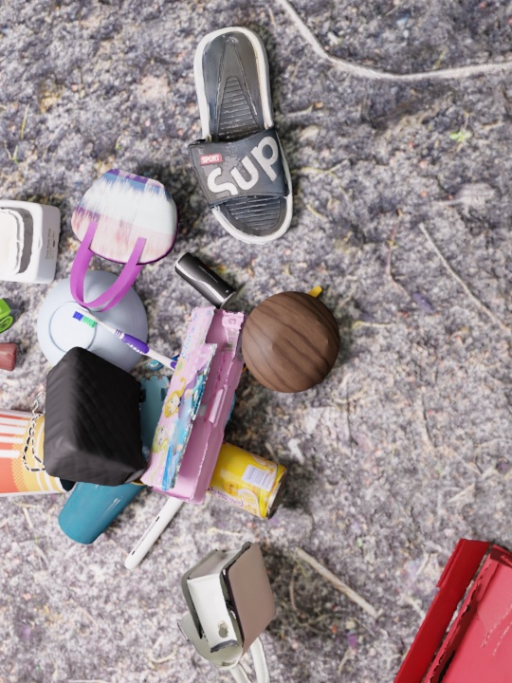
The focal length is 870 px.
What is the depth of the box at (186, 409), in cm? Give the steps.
Opposite edges: (226, 311), (170, 497)
Actual size ~ 22.8 cm
Size in the image = sqrt((226 - 170)**2 + (497 - 311)**2) = 194 px
Depth = focal length * actual size / size in the image = 870 * 22.8 / 194 = 102.2 cm
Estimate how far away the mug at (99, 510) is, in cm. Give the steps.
Opposite edges: (132, 483), (78, 543)
Actual size ~ 10.3 cm
Size in the image = sqrt((132 - 78)**2 + (543 - 483)**2) = 81 px
Depth = focal length * actual size / size in the image = 870 * 10.3 / 81 = 110.6 cm
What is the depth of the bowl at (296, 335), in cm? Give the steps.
Opposite edges: (290, 291), (290, 393)
Actual size ~ 11.7 cm
Size in the image = 393 - 291 = 102 px
Depth = focal length * actual size / size in the image = 870 * 11.7 / 102 = 99.8 cm
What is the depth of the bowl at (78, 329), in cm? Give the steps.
Opposite edges: (36, 320), (147, 320)
Actual size ~ 14.2 cm
Size in the image = 147 - 36 = 111 px
Depth = focal length * actual size / size in the image = 870 * 14.2 / 111 = 111.3 cm
